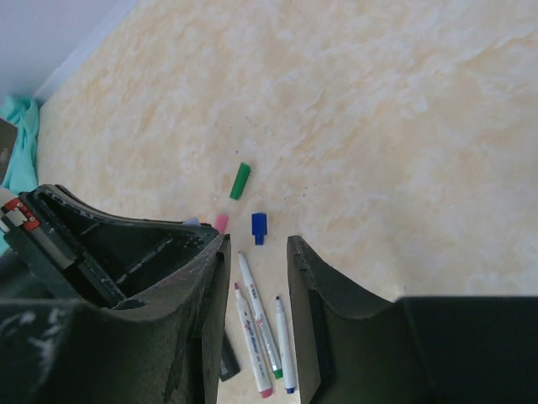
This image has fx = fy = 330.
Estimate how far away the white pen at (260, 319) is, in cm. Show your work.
Actual span: about 12.8 cm
Edge pixels: (238, 253), (280, 377)
Apparent span = sqrt((280 - 238)^2 + (377 - 253)^2) = 131 px
Distance from the camera = focal length * actual span / apparent span = 330 * 12.8 / 131 = 32.2 cm
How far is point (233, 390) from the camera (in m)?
0.337
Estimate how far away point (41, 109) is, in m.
0.739
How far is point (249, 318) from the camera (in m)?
0.337
